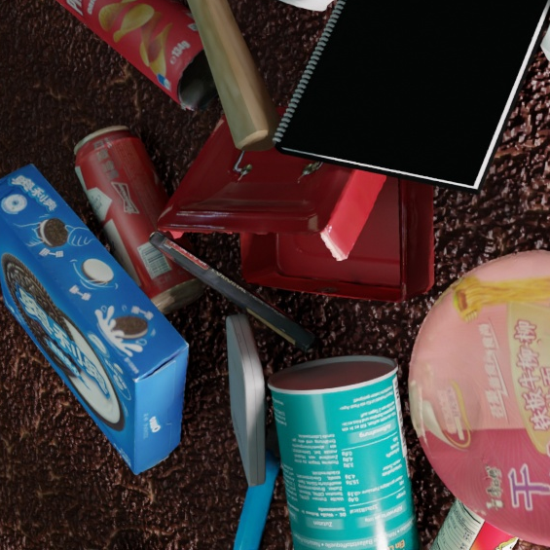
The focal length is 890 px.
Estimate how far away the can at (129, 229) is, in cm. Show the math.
Opposite edges: (98, 130), (180, 308)
Actual size ~ 17.6 cm
Apparent size = sqrt((180 - 98)**2 + (308 - 130)**2) = 196 px
Depth = focal length * actual size / apparent size = 890 * 17.6 / 196 = 79.9 cm
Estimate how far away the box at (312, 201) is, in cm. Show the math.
Opposite edges: (167, 202), (433, 285)
Actual size ~ 20.9 cm
Apparent size = sqrt((433 - 167)**2 + (285 - 202)**2) = 279 px
Depth = focal length * actual size / apparent size = 890 * 20.9 / 279 = 66.7 cm
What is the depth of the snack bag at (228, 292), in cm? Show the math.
Opposite edges: (150, 237), (313, 346)
Actual size ~ 15.8 cm
Apparent size = sqrt((313 - 150)**2 + (346 - 237)**2) = 196 px
Depth = focal length * actual size / apparent size = 890 * 15.8 / 196 = 71.7 cm
